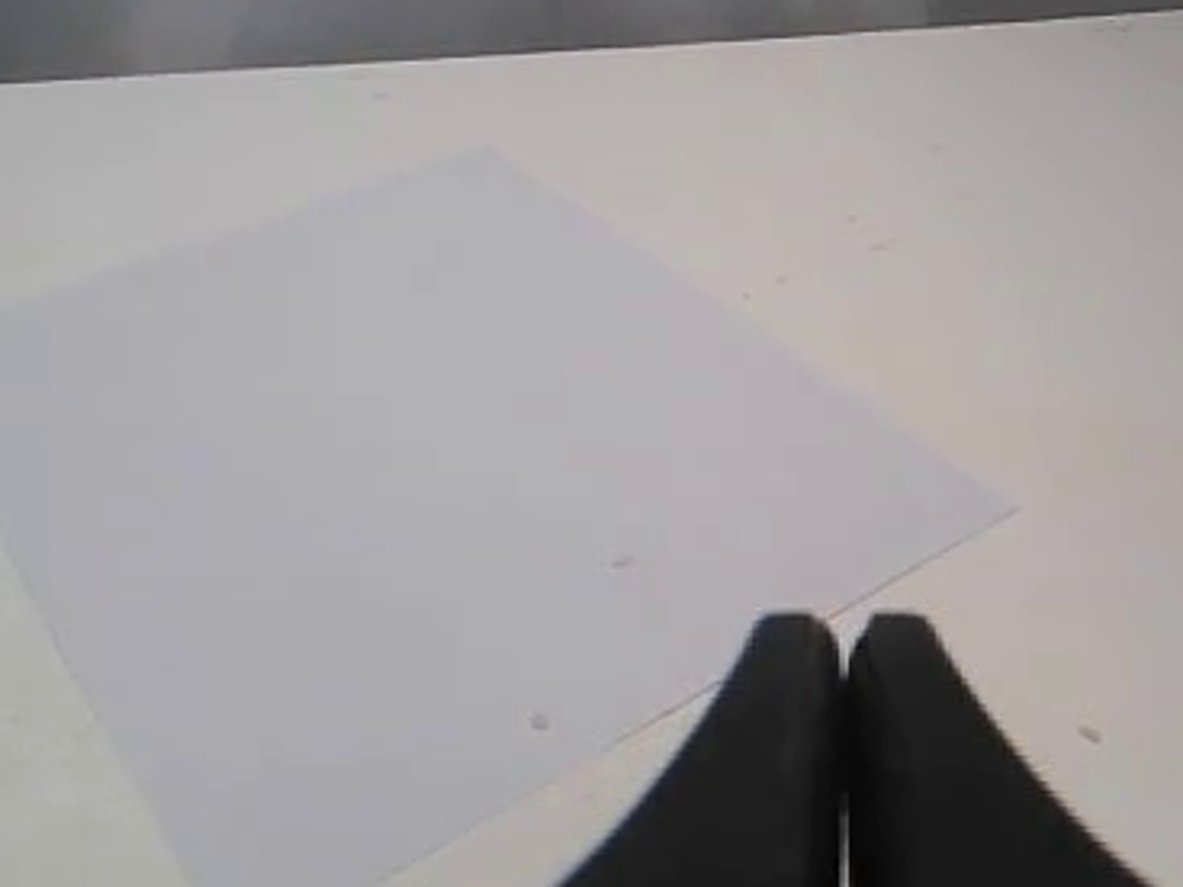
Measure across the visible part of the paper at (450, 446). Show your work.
Real span ~ 20.5 cm
Edge pixels: (69, 658), (710, 302)
Span in the image = sqrt((710 - 69)**2 + (658 - 302)**2) = 733 px
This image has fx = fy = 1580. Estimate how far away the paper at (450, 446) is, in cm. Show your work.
Distance = focal length * real span / span in the image = 1580 * 20.5 / 733 = 44.2 cm
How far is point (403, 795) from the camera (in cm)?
33.8
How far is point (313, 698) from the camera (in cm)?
36.2
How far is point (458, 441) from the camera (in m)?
0.441
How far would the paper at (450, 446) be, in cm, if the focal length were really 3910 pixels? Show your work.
Distance = focal length * real span / span in the image = 3910 * 20.5 / 733 = 109.4 cm
